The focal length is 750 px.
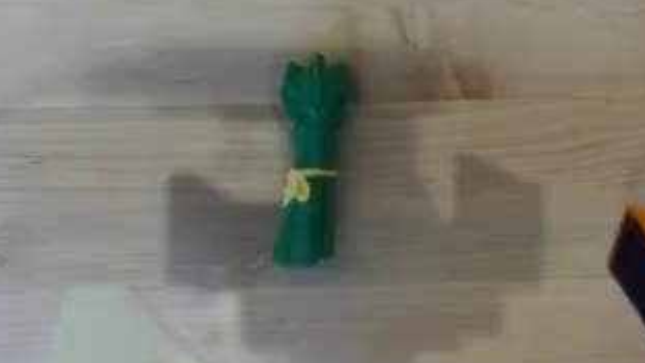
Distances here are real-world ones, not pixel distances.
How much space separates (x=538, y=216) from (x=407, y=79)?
0.314 feet

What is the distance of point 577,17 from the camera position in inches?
15.19

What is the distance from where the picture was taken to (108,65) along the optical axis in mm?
364

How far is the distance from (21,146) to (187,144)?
0.08 metres

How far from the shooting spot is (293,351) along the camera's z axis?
381 mm

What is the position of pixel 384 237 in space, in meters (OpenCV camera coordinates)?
(0.031, 0.028, 0.383)

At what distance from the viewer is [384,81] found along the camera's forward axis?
0.38 m

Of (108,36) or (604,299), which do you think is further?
(604,299)

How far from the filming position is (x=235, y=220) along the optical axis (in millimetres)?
374

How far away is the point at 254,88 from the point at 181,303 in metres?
0.11

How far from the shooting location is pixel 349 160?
379 mm

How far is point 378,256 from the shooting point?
38.3cm

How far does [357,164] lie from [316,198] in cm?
3.5

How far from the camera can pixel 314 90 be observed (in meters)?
0.35

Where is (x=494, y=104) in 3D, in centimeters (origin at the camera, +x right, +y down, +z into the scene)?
(8.5, -3.8, 38.4)

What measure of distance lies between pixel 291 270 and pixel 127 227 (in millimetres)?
85

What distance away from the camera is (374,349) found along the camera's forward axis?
0.39 metres

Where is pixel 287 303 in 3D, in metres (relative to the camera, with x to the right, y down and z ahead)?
(-0.018, 0.062, 0.379)

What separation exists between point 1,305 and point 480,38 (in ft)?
0.89

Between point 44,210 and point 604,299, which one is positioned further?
point 604,299
